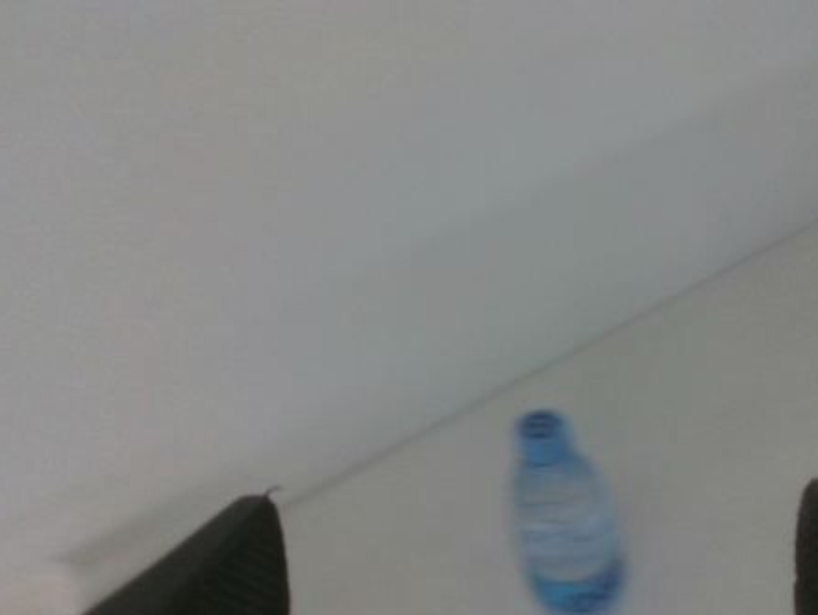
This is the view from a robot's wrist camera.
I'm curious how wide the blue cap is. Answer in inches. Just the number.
1.1
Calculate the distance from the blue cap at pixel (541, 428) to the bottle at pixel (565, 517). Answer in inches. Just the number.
2.4
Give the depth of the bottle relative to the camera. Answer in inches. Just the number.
19.3
